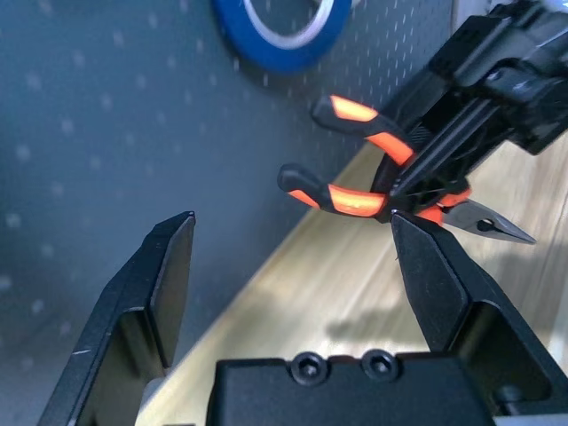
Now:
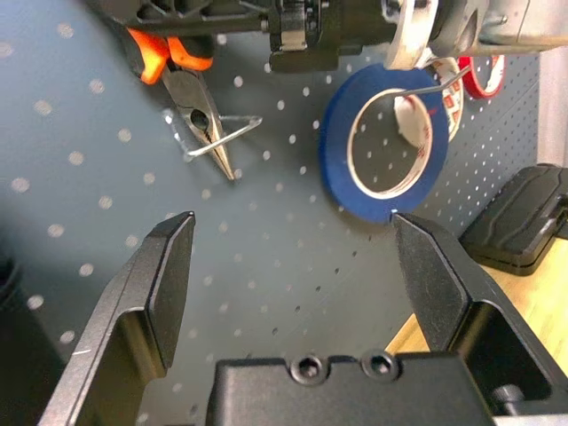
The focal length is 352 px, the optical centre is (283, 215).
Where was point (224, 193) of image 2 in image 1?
[77, 15]
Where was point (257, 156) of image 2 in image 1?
out of view
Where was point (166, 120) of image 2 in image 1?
out of view
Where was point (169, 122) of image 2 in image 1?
out of view
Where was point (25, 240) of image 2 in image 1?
out of view
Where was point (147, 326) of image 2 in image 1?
on the gripper
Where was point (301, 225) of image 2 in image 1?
[188, 79]
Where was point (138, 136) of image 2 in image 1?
out of view
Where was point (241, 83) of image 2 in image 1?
out of view
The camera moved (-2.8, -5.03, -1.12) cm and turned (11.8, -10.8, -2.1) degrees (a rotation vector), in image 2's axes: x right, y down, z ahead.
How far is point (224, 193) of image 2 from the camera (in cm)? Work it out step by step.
Same point in image 1: (77, 15)
Lens distortion: small
With the camera's turn undone = (77, 15) rotated by (-11.8, 10.8, 2.1) degrees = (176, 108)
Parallax in y = 108 - 193 = -85 px
Pixels from centre = 108 - 215 = -107 px
Depth = (focal length · move down - pixels from centre · move ahead) / parallax = (352 · (-5.03) - (-107) · (-1.12)) / (-85) = (-1770.56 - 119.84) / (-85) = -1890.4 / (-85) = 22.2 cm
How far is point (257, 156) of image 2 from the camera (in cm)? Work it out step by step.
Same point in image 1: out of view, so can't triangulate
Estimated depth ≈ 23.1 cm
